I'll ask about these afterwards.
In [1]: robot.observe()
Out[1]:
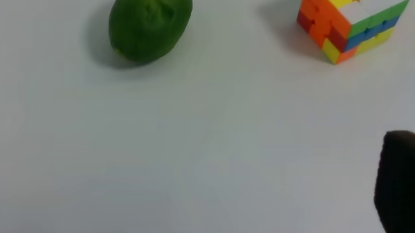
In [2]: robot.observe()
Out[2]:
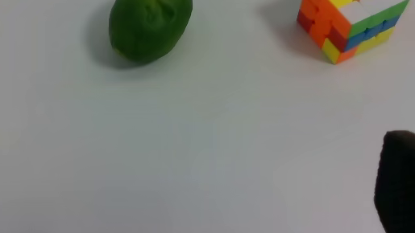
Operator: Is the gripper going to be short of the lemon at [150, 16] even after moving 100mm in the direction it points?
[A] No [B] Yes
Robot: [B]
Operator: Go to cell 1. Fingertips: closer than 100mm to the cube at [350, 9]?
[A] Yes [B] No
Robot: [B]
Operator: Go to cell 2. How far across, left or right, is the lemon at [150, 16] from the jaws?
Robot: 7mm left
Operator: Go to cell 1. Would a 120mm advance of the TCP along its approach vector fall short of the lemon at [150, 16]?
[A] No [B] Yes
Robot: [B]
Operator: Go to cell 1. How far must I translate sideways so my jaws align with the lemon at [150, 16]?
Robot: 7mm left
